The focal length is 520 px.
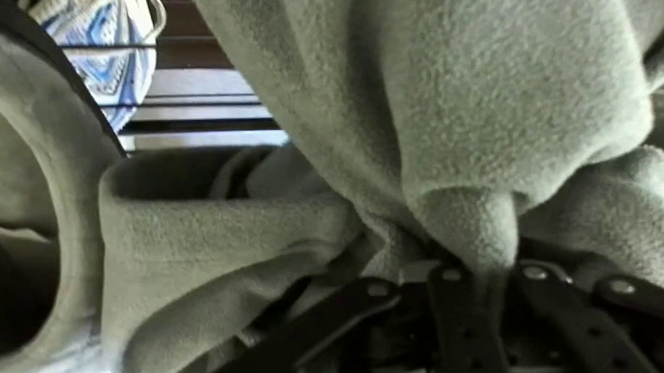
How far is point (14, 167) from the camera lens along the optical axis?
212 mm

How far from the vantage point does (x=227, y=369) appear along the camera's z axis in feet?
0.316

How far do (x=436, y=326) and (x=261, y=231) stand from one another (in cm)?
7.2

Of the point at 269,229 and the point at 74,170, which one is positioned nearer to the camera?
the point at 269,229

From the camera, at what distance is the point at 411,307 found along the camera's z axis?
0.399ft

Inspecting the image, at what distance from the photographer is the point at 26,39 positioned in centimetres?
17.9

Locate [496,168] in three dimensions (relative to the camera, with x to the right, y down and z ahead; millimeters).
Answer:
(37, -4, 114)

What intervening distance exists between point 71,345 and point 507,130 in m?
0.205

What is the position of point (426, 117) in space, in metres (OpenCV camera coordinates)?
(0.021, -0.015, 0.112)

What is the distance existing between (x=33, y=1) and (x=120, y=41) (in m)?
0.055

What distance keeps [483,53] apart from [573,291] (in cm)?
5.9

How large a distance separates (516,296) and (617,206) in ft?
0.124

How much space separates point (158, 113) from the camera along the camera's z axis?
504 millimetres

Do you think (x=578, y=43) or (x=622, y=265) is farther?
(x=622, y=265)

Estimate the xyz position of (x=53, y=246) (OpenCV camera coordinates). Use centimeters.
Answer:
(-13.0, 2.8, 25.8)

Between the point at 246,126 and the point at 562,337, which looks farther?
the point at 246,126

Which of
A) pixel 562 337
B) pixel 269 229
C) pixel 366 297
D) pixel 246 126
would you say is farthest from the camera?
pixel 246 126

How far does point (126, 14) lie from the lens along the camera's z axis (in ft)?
1.056

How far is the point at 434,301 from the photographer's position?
0.112m

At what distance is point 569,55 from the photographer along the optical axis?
0.105 m

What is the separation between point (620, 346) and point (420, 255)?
5.9 cm

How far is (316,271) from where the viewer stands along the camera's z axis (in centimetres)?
15.6

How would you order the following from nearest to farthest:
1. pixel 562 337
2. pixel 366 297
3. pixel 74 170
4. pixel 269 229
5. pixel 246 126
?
pixel 562 337 < pixel 366 297 < pixel 269 229 < pixel 74 170 < pixel 246 126
